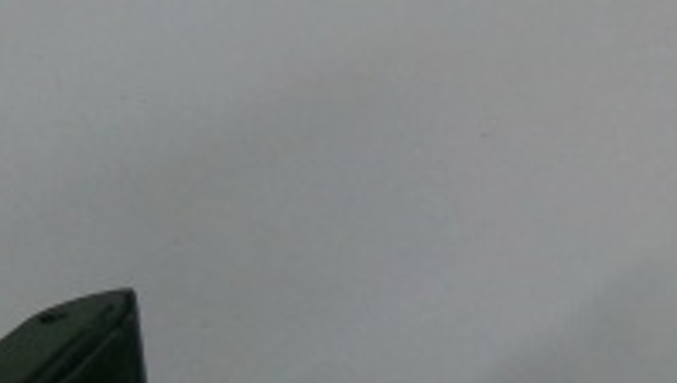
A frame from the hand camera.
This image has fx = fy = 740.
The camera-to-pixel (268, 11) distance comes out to 179 mm.
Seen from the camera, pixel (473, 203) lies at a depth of 146 mm.
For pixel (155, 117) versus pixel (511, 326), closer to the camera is pixel (511, 326).
